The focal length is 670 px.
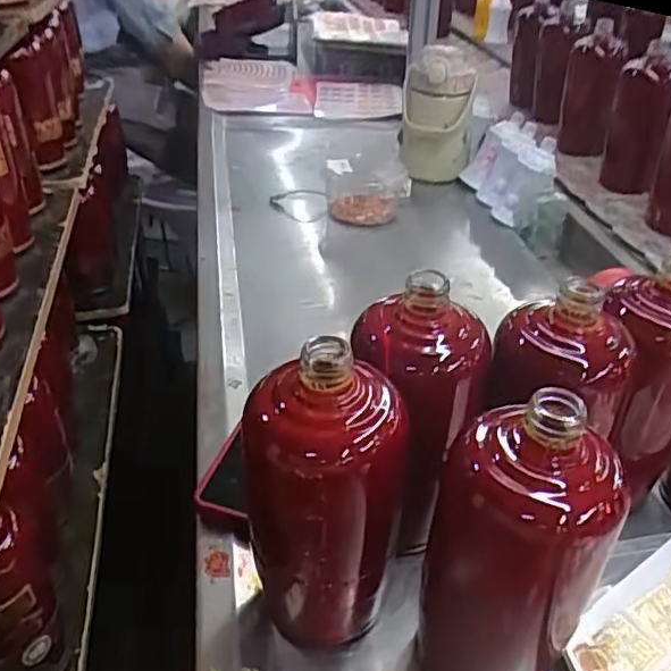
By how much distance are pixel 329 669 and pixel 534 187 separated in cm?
67.2

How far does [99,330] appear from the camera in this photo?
3.188ft

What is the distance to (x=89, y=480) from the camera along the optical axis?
0.751 meters

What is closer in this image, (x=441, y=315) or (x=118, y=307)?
(x=441, y=315)

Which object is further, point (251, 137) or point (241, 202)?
point (251, 137)

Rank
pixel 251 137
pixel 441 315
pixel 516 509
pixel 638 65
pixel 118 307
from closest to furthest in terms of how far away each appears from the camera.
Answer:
1. pixel 516 509
2. pixel 441 315
3. pixel 638 65
4. pixel 118 307
5. pixel 251 137

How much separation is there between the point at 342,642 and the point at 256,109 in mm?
1090

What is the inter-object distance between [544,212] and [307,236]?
0.320m

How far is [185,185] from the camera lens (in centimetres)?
159.2

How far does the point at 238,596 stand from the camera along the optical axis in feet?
1.412

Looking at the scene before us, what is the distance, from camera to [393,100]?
1.469 meters

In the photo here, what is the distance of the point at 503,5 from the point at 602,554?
181.1cm

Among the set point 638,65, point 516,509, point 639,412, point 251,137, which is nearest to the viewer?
point 516,509

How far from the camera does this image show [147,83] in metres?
1.510

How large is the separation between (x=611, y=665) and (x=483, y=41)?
180.8 centimetres

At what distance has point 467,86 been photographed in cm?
102.2

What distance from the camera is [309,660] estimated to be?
390 millimetres

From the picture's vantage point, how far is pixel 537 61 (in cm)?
129.6

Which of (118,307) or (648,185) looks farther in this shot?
(118,307)

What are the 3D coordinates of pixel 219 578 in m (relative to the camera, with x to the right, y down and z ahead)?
(-0.074, 0.156, 0.428)

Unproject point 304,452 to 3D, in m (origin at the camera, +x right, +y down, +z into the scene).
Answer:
(-0.014, 0.055, 0.313)

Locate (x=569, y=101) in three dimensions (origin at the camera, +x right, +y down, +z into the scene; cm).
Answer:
(37.7, -37.6, 108.8)

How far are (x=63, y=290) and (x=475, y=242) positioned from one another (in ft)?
1.973
